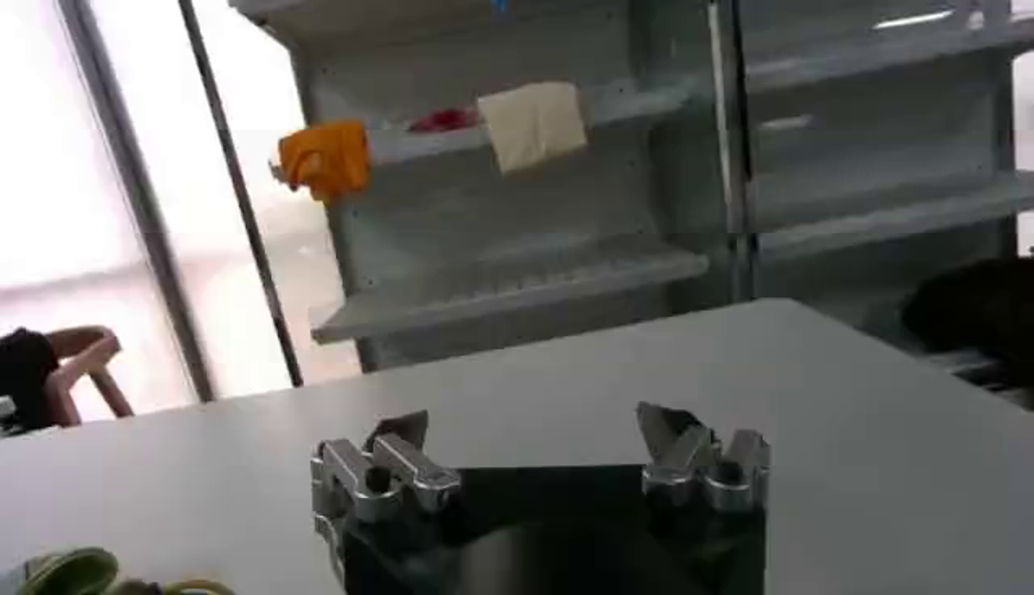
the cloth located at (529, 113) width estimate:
19.3 cm
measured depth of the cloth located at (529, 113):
112.0 cm
